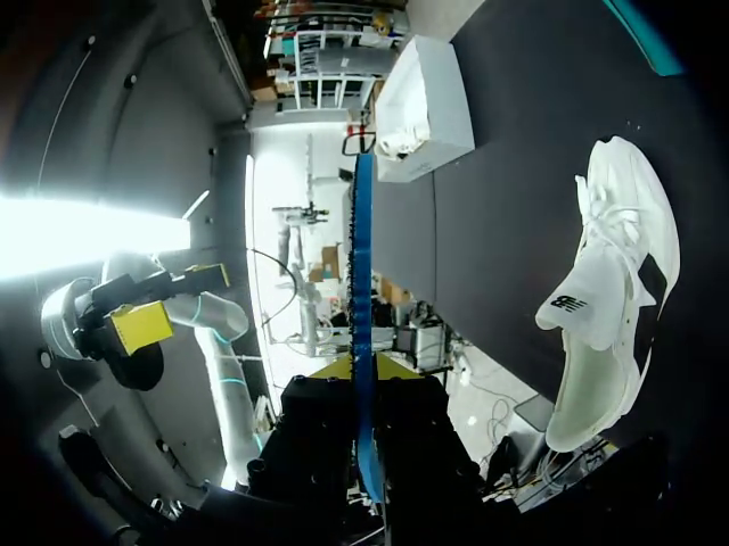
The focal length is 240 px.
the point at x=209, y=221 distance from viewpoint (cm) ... 398.9
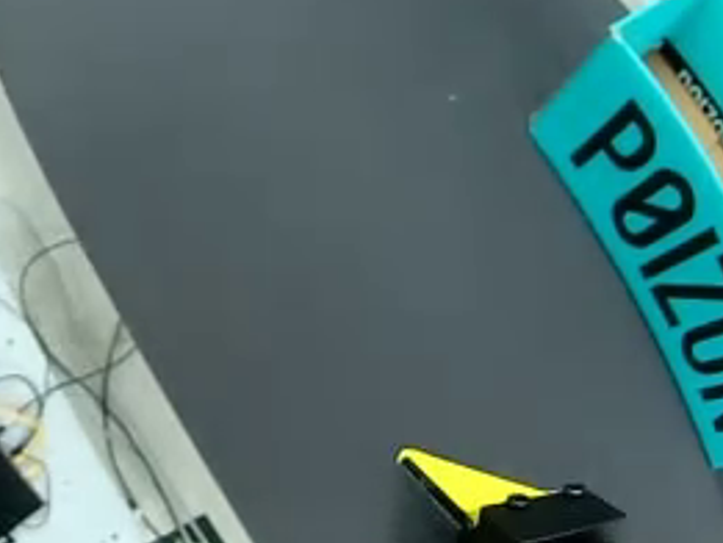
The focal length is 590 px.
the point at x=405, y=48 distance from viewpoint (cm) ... 54.5
